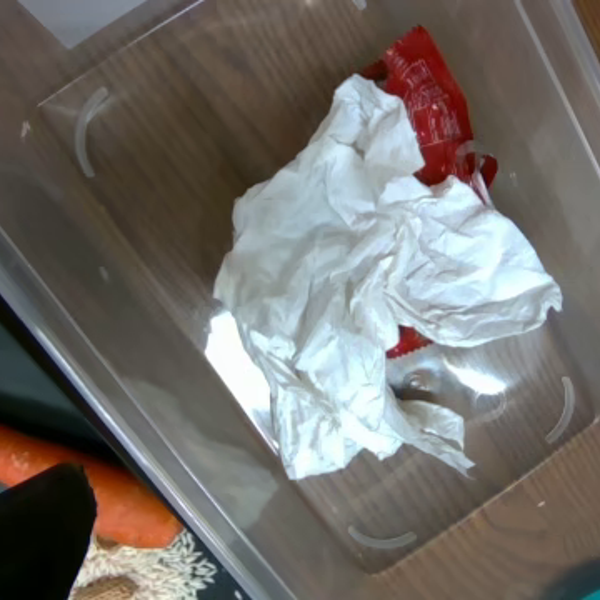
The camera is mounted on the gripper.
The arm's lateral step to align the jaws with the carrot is 0.147 meters to the left.
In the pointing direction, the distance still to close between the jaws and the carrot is 0.105 meters.
